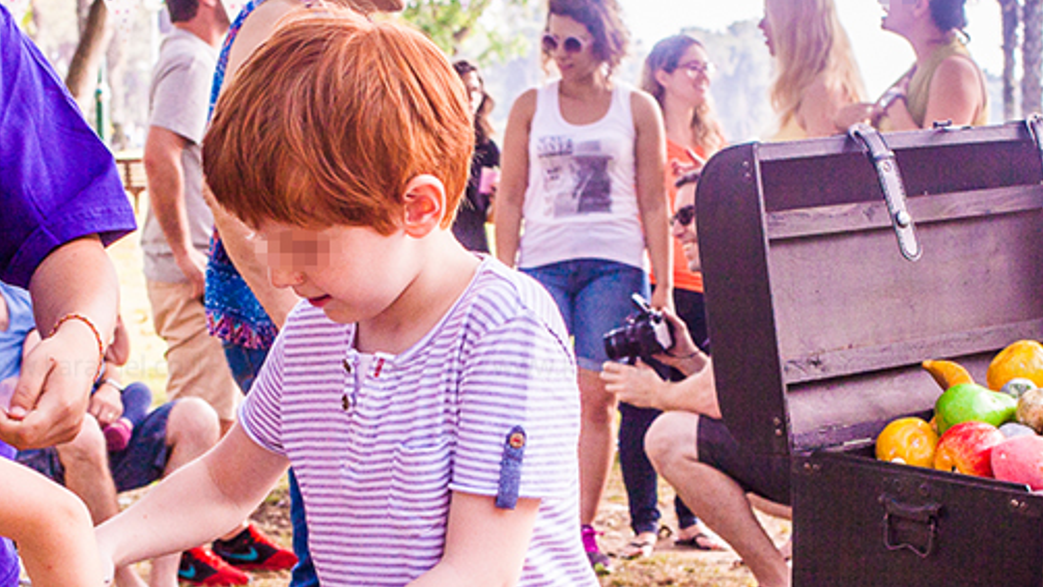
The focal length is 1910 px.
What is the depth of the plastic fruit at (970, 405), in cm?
268.9
